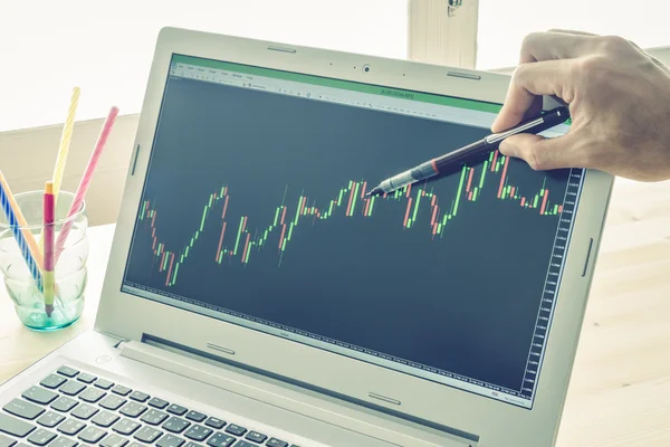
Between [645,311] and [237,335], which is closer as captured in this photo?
[237,335]

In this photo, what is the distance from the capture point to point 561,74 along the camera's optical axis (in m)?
0.60

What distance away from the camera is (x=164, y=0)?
1.25m

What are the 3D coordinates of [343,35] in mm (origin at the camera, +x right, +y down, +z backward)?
(16, -368, -1449)

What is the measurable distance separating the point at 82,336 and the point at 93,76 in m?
0.58

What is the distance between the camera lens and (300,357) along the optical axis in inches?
28.9

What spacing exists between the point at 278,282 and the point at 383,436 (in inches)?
7.2

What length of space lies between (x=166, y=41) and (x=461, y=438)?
51cm

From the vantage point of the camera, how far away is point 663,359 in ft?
2.73

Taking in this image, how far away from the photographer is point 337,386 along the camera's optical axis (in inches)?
28.3

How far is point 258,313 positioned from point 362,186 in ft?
0.56

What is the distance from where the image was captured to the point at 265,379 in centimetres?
76

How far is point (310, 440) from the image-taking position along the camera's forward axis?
0.68 m

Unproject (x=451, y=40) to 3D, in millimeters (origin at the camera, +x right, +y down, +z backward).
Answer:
(219, -343, -1392)

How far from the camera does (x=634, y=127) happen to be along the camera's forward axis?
60 centimetres

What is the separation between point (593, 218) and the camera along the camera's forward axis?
0.64 metres

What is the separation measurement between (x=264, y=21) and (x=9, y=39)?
44 centimetres

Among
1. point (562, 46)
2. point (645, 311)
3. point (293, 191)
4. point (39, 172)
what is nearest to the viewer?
point (562, 46)

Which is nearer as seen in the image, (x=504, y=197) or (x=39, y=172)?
(x=504, y=197)

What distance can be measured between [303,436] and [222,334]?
0.14m

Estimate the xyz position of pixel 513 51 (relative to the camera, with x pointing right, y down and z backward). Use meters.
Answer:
(0.37, -0.36, -1.55)

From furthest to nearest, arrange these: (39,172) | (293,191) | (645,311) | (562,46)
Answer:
(39,172), (645,311), (293,191), (562,46)

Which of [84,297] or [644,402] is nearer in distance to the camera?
[644,402]
